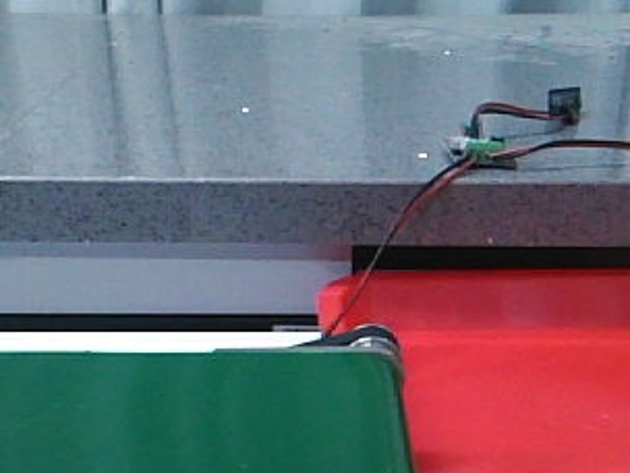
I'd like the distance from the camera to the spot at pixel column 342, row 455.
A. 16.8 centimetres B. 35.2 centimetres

B

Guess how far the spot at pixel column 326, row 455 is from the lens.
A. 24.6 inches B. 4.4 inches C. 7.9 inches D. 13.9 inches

D

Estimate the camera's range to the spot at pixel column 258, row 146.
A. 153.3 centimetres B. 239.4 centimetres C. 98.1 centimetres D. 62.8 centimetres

D

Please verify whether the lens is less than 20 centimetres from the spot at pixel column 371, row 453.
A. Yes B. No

B

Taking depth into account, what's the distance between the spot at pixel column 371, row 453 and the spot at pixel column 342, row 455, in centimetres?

1.0 centimetres

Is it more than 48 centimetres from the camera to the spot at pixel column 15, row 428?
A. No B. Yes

A

